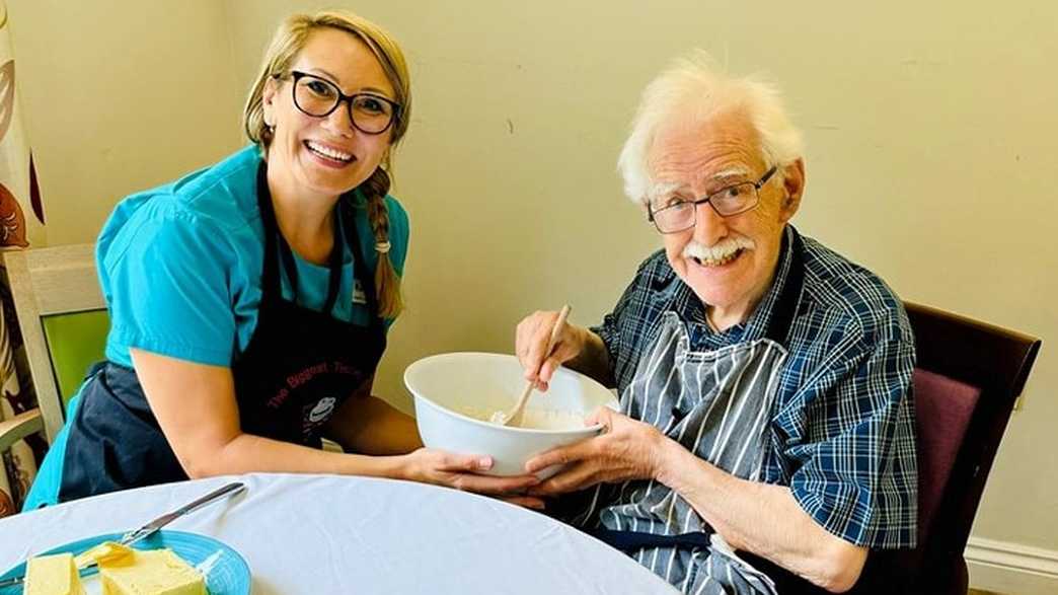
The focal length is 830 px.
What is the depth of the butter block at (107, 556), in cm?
82.9
